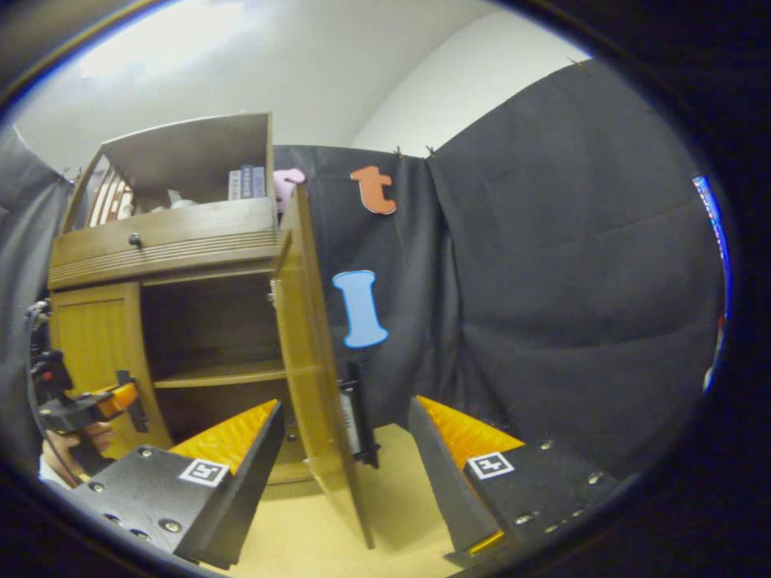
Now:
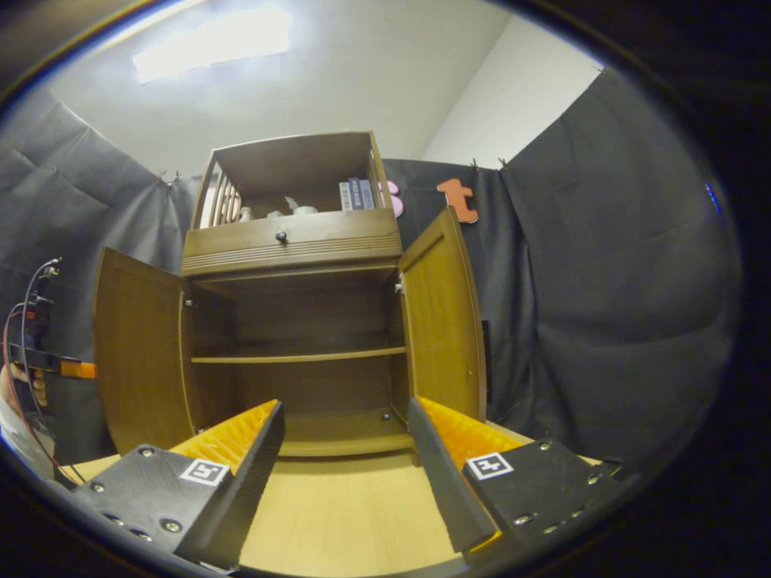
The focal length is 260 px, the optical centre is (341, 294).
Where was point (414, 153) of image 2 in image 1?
[341, 141]
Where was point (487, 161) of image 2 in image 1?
[413, 149]
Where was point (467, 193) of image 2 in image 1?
[385, 182]
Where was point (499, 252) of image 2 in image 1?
[418, 246]
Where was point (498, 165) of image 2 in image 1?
[425, 153]
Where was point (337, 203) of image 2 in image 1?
[225, 195]
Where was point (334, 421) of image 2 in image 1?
hidden
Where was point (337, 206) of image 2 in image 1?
[223, 198]
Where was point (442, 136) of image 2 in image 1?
[374, 124]
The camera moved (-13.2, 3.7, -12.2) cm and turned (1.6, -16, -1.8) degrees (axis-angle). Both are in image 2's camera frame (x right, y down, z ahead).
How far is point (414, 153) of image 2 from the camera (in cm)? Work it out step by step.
In image 1: (341, 141)
Lens distortion: too large to triangulate
Depth by eye ≈ 266.9 cm
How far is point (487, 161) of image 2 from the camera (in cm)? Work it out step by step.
In image 1: (413, 149)
Lens distortion: too large to triangulate
Depth by eye ≈ 124.7 cm
